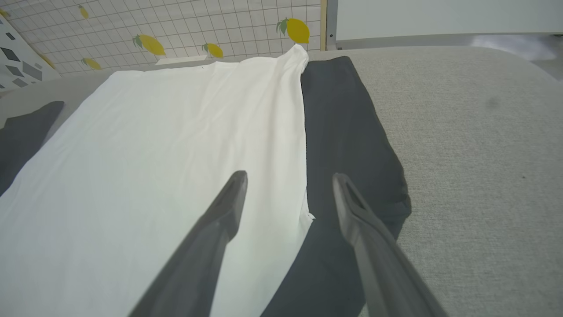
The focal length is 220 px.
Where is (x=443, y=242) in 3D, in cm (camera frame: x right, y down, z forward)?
(12.0, 6.2, 15.6)

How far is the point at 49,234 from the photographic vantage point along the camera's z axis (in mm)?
190

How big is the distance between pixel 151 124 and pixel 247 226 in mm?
185

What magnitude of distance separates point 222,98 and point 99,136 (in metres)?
0.159

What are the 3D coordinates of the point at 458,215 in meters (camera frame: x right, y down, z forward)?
(0.141, 0.045, 0.166)

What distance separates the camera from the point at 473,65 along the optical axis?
29.3 centimetres

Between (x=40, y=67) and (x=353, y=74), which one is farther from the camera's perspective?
(x=40, y=67)

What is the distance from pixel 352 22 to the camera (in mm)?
828

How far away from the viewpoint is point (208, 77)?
1.039 ft

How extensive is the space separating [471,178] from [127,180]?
32.1 centimetres

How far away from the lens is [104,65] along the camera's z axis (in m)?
0.895

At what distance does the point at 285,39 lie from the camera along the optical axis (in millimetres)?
752

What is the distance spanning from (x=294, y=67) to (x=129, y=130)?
223 mm

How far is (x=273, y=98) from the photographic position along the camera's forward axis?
0.267 m

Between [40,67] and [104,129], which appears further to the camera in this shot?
[40,67]

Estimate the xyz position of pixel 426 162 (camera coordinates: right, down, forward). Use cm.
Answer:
(13.5, 0.4, 19.7)

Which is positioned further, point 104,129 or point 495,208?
point 104,129

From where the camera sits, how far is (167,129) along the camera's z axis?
0.830ft

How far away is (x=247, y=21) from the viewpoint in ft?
2.359

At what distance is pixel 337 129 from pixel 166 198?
0.175 meters

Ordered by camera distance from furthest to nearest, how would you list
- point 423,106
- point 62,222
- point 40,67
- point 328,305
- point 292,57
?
point 40,67, point 292,57, point 423,106, point 62,222, point 328,305

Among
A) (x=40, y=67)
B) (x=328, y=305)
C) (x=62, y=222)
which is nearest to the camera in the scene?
(x=328, y=305)

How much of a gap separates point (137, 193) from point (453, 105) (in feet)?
1.139
